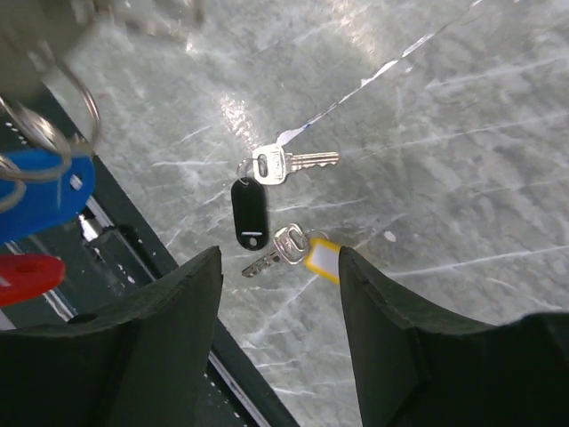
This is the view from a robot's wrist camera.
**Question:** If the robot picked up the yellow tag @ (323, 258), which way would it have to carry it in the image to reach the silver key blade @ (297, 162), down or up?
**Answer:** Up.

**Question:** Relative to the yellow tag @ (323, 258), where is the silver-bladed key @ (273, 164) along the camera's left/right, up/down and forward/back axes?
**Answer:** Left by 3.1 cm, up by 5.9 cm, back by 0.1 cm.

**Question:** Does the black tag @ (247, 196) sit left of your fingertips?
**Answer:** Yes.

